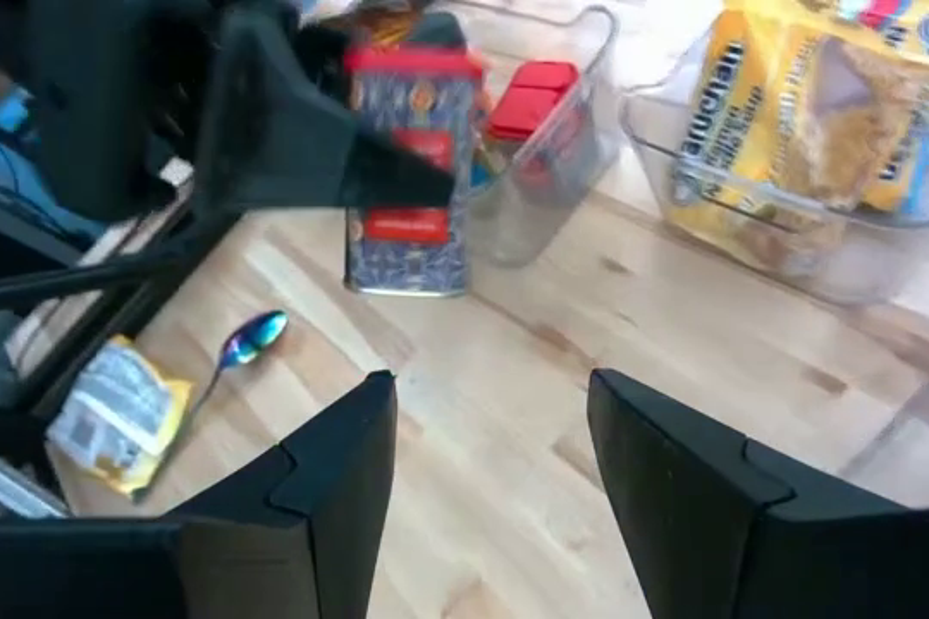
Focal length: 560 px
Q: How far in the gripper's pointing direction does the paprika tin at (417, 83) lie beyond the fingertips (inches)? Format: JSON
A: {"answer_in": 3.9}
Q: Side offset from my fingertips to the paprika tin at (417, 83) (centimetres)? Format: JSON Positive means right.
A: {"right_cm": -2.2}
